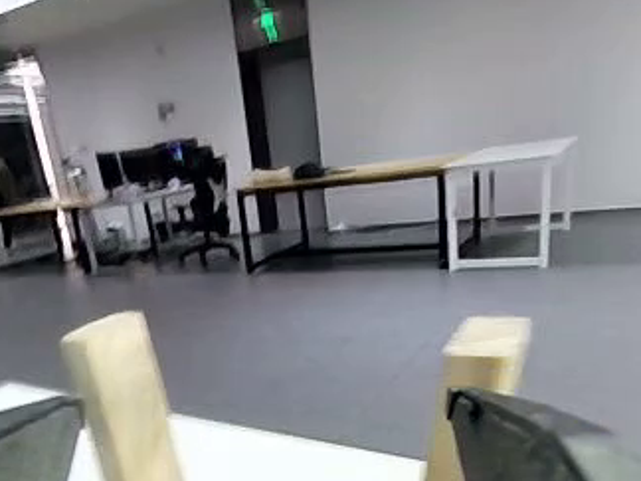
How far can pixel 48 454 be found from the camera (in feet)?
0.268

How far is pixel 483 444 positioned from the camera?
8.9cm

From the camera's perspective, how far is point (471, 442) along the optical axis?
3.68 inches

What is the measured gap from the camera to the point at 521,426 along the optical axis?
0.078 meters

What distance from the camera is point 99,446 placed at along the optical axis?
0.565 ft
